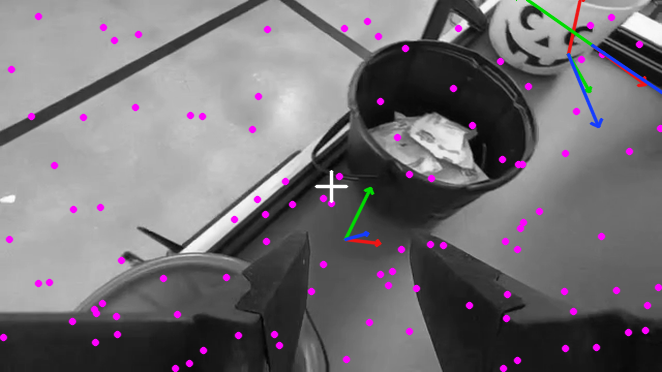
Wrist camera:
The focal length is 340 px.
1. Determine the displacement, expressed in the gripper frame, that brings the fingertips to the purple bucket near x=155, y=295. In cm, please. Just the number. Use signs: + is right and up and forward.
[-13.7, -9.7, +10.1]
